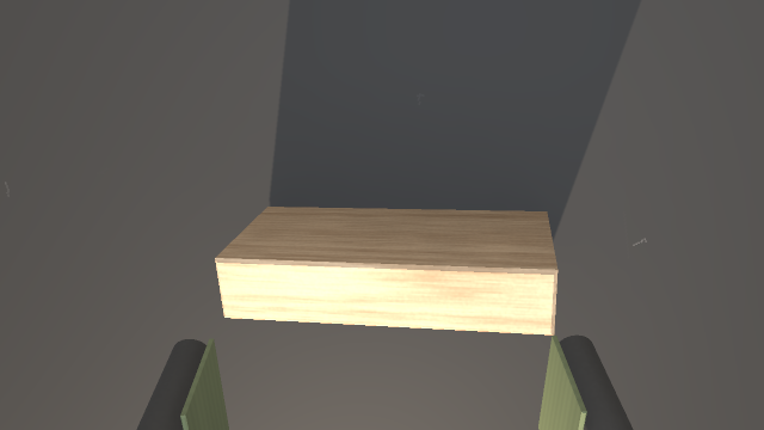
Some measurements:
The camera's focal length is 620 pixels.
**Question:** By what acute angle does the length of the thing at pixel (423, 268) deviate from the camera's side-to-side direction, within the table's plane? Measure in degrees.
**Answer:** 3°

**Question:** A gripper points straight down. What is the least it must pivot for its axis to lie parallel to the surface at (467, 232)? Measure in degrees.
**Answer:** 0°

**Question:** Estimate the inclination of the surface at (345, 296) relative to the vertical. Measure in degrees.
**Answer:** 90°

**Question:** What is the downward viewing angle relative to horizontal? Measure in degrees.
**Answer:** 67°

